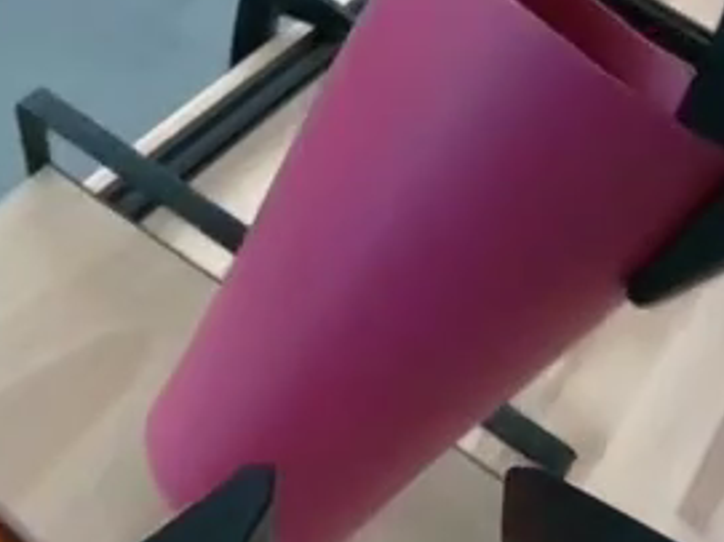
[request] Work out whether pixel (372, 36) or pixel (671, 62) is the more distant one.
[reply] Pixel (671, 62)
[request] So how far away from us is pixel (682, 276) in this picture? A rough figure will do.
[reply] 15 cm
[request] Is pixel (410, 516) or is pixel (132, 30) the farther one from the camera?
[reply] Pixel (132, 30)
